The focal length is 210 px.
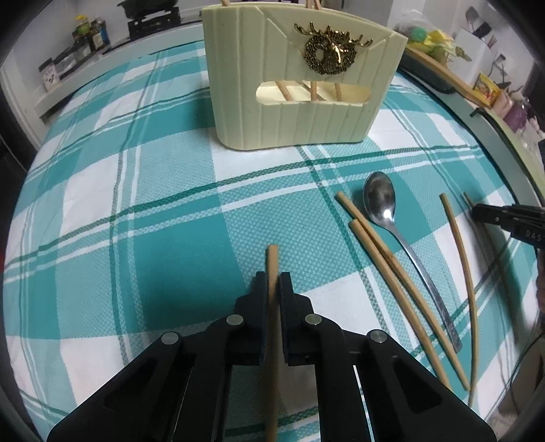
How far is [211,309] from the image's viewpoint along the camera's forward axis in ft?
0.38

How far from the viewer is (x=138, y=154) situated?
17.1 centimetres

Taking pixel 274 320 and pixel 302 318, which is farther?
pixel 274 320

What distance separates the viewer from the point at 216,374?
52 mm

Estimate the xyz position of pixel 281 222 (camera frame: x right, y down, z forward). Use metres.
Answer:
(0.007, -0.002, 0.145)

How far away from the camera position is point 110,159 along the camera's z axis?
168mm

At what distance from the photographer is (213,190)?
15.4 centimetres

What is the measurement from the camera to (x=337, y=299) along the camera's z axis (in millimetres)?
122

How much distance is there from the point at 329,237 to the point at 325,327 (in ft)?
0.25

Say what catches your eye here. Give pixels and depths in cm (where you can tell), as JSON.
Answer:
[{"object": "metal spoon", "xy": [385, 207], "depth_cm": 13.9}, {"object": "wooden chopstick", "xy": [271, 261], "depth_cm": 13.0}, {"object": "cream utensil holder", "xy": [299, 82]}]

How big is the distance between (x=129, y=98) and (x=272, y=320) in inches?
13.96

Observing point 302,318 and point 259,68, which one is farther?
point 259,68

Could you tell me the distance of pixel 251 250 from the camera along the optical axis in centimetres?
13.5

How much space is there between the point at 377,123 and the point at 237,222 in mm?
209

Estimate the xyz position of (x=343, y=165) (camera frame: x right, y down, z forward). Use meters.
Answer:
(0.065, -0.053, 0.174)

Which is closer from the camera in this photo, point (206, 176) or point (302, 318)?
point (302, 318)

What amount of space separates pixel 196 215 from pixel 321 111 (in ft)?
0.41

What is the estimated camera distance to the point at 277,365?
103 mm
